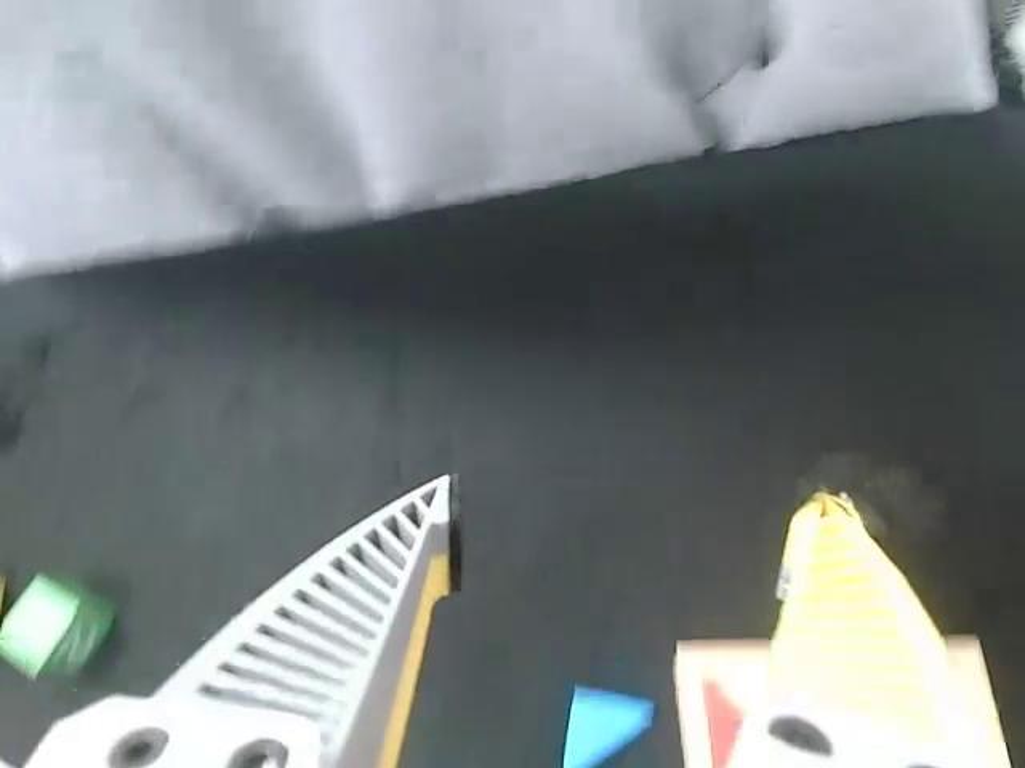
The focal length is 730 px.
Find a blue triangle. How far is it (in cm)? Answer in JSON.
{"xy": [607, 725], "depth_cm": 30.5}
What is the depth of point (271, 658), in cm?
8.6
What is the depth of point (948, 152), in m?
0.382
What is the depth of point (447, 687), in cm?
33.0
